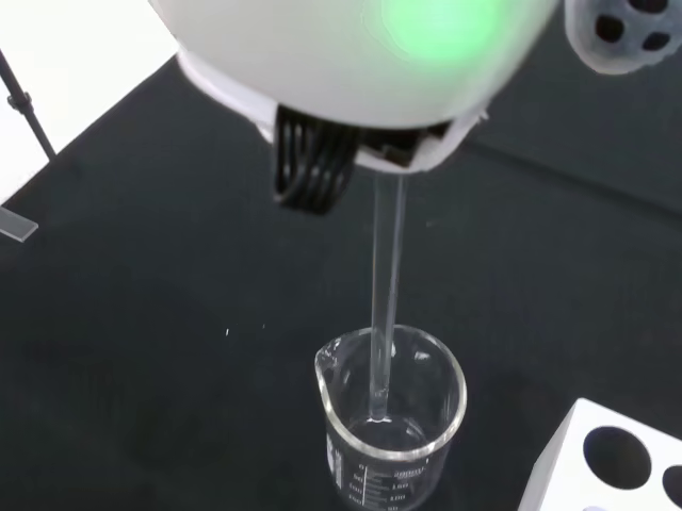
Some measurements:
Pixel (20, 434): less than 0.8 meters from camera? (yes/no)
yes
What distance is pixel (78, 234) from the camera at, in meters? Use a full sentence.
Looking through the camera, pixel (78, 234) is about 0.483 meters away.
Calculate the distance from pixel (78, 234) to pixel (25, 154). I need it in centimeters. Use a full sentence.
A straight line from pixel (78, 234) to pixel (25, 154) would be 97.4 centimeters long.
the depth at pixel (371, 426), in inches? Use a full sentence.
The range from the camera to pixel (371, 426) is 15.3 inches.
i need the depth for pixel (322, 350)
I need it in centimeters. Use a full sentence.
From the viewpoint of this photo, pixel (322, 350) is 32.0 centimeters away.
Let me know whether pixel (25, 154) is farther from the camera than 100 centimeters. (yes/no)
yes
